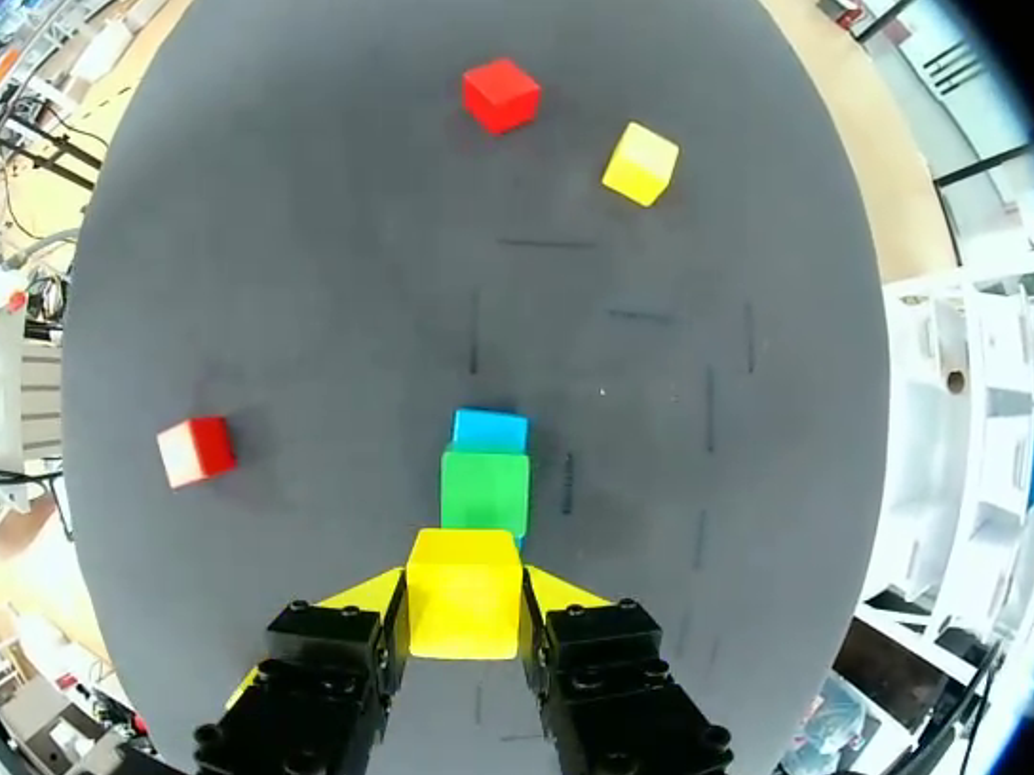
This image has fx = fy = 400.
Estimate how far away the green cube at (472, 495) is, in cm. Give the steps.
Actual size ≈ 2.9 cm
Edge pixels: (442, 494), (527, 498)
Apparent size = √((527 - 442)² + (498 - 494)²) = 85 px
Depth = focal length · actual size / apparent size = 400 · 2.9 / 85 = 13.6 cm
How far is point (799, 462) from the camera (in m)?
0.196
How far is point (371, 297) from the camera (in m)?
0.188
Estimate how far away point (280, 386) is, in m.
0.190
